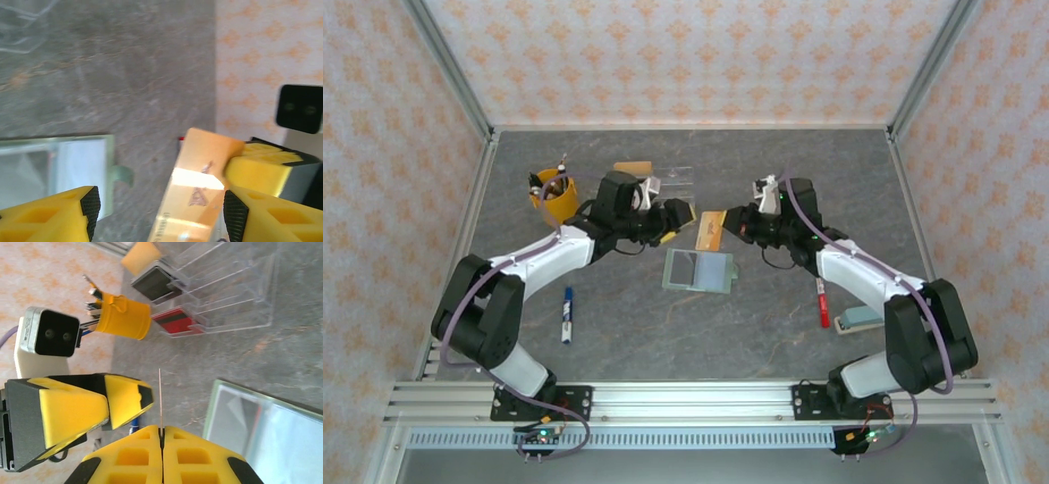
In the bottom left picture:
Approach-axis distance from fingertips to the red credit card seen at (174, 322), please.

10in

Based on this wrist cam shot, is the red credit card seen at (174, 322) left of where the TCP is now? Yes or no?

No

